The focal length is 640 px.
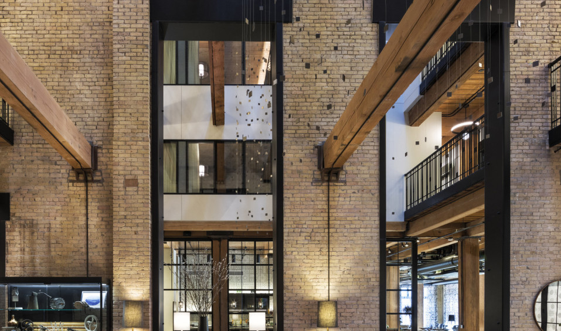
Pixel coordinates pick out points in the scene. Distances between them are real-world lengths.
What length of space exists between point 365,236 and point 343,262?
21.9 inches

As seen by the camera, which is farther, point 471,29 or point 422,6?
point 471,29

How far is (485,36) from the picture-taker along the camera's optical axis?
11277mm

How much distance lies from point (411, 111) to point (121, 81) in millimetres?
8971

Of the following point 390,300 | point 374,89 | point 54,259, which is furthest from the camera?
point 390,300

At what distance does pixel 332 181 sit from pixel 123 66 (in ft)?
12.9

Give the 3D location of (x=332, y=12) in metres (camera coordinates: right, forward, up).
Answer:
(0.87, 10.92, 2.60)

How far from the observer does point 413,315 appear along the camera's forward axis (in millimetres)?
13884

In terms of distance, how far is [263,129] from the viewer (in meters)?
16.3

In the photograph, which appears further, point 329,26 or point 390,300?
point 390,300

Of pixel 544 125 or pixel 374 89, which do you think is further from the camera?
pixel 544 125

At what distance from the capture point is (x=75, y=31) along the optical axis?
10.6 m

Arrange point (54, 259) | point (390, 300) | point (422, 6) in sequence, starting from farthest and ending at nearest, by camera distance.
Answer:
point (390, 300), point (54, 259), point (422, 6)

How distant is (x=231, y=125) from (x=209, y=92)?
101 cm

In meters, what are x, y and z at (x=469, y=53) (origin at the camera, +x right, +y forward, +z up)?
(3.64, 12.79, 2.18)

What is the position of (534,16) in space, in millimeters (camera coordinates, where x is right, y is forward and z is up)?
(4219, 11093, 2506)

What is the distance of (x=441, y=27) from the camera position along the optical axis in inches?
216

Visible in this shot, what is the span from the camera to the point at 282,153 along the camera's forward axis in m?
10.7

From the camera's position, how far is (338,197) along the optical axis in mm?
10789

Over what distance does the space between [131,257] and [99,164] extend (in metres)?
1.65

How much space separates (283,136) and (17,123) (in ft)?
14.7

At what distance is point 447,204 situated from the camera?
1415 centimetres

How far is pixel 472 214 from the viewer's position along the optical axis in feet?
45.3
